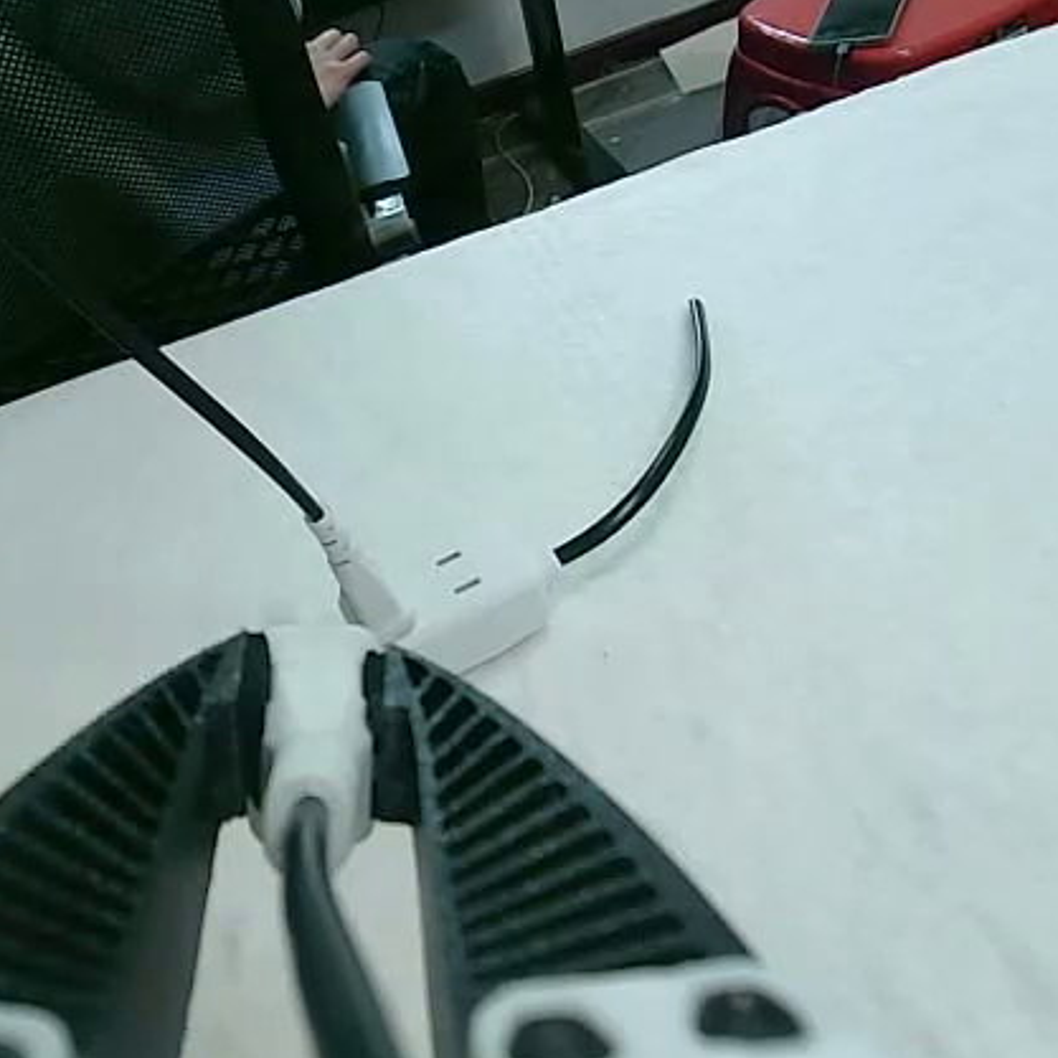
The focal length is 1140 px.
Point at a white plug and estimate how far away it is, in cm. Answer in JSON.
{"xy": [315, 757], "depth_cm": 11.6}
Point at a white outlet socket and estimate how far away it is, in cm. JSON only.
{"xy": [488, 605], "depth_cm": 27.8}
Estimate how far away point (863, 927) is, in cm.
21.8
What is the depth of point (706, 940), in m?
0.084
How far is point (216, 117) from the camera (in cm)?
57.2
